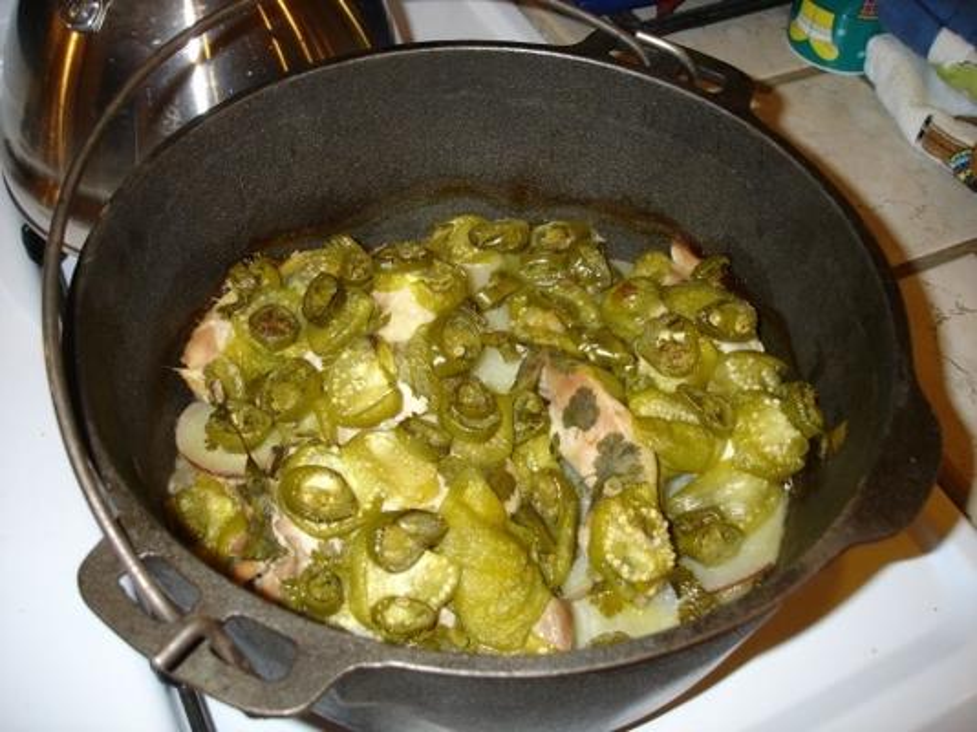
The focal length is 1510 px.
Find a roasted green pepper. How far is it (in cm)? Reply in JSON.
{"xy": [491, 570], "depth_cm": 51.6}
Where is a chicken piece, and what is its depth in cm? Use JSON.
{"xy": [593, 427], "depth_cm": 57.2}
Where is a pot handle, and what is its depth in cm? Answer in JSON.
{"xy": [225, 632], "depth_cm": 44.3}
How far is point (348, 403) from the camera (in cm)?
57.8
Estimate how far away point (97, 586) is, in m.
0.446
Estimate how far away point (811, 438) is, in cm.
56.4
